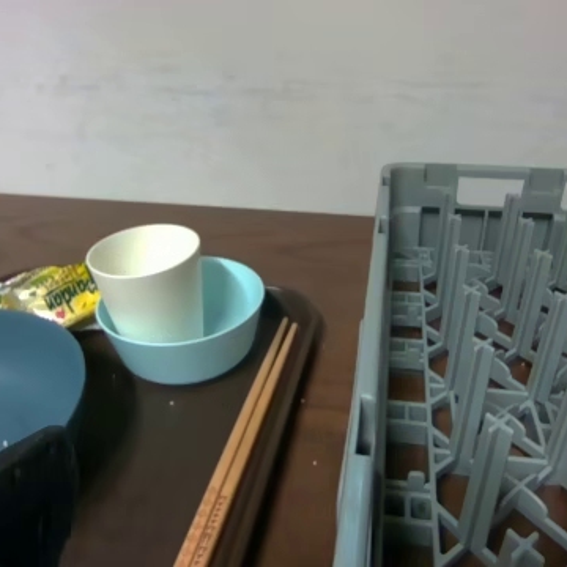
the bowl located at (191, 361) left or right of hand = left
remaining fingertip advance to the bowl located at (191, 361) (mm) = 214
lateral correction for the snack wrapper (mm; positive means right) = -207
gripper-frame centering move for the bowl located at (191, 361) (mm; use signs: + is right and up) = [-86, -118]
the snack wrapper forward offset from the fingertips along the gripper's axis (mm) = 278
